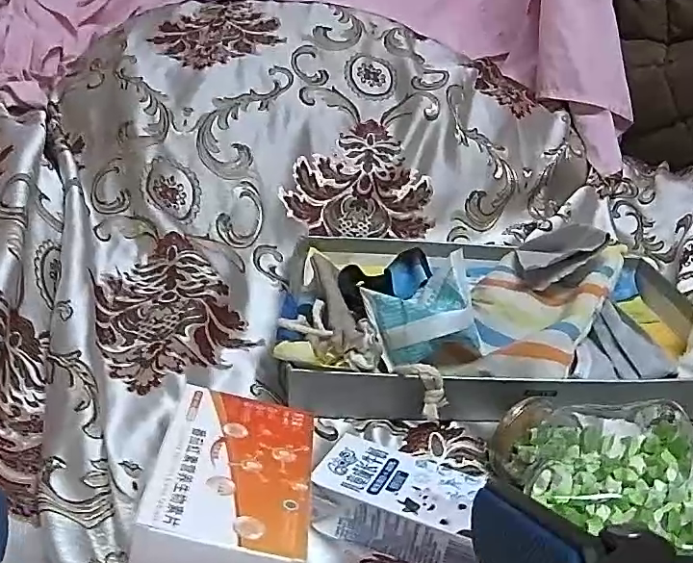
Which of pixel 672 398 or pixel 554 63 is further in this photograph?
pixel 554 63

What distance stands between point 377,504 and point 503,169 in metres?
0.53

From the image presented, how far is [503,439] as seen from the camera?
16.95 inches

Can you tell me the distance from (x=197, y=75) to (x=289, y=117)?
0.393 ft

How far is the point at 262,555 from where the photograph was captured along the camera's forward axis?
288mm

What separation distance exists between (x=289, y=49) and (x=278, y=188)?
21.2cm

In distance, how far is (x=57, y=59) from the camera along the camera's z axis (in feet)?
3.02

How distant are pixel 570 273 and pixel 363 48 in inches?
18.43

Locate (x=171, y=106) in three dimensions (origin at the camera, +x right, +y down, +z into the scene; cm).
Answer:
(-18.5, -19.1, 74.8)

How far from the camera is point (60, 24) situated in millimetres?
987

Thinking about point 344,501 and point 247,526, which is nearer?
point 247,526

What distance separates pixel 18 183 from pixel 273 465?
1.048ft

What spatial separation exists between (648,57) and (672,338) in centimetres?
49.0

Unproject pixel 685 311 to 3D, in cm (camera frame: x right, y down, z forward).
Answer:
(31.2, 2.4, 60.7)

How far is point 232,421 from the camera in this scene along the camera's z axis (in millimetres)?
379

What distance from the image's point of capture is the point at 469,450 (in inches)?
17.59

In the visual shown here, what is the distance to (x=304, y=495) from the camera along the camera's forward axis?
1.100ft

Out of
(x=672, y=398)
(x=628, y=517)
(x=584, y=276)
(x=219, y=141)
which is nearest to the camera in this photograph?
(x=628, y=517)

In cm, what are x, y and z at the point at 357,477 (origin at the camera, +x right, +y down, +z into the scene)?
(0.8, 10.9, 39.2)

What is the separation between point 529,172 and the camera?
2.698 feet

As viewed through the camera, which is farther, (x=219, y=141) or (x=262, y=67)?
(x=262, y=67)

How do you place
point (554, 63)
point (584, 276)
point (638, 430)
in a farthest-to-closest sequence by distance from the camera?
point (554, 63) > point (584, 276) > point (638, 430)

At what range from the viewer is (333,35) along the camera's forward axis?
2.876 ft
